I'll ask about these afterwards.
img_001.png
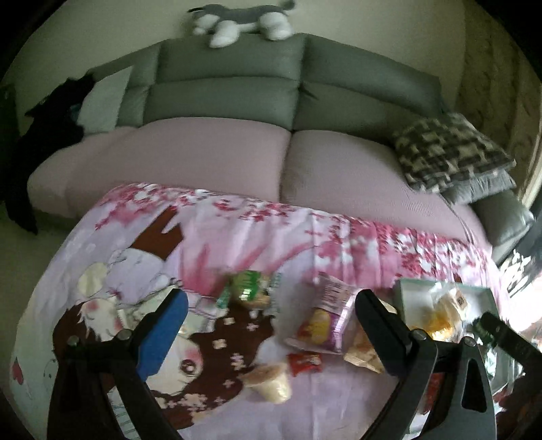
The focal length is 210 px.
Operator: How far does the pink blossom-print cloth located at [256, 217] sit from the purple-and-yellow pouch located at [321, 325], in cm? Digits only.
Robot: 21.8
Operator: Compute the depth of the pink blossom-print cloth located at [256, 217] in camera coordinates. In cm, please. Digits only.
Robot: 36.5
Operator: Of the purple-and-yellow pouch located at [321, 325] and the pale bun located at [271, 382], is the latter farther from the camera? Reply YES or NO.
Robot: NO
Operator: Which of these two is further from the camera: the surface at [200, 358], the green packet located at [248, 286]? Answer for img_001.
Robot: green packet located at [248, 286]
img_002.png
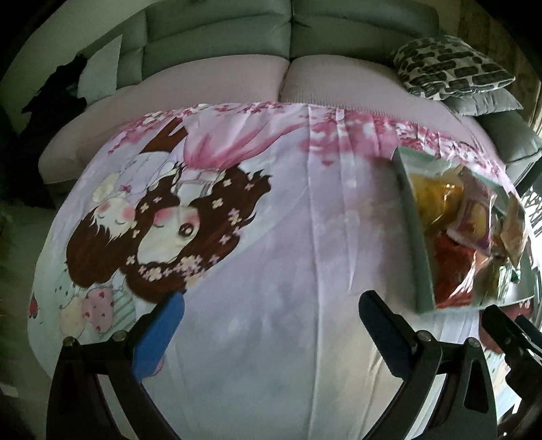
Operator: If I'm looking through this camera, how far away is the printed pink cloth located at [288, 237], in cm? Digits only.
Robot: 21.7
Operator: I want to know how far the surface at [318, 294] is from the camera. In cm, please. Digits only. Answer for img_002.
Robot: 18.6
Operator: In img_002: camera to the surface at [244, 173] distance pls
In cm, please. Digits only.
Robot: 26.3
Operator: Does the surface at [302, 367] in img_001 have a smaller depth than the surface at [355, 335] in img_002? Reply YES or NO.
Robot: NO
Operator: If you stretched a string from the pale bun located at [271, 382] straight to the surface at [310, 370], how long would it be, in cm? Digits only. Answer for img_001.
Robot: 6.0
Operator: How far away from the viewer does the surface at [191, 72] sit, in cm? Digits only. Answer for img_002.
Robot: 56.0
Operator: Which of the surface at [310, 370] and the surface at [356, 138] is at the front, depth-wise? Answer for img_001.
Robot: surface at [310, 370]
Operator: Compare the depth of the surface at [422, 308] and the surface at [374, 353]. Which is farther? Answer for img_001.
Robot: surface at [422, 308]
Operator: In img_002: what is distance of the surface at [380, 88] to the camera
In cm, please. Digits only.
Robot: 39.9
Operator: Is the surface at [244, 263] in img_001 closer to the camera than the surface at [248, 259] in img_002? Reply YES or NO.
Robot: NO
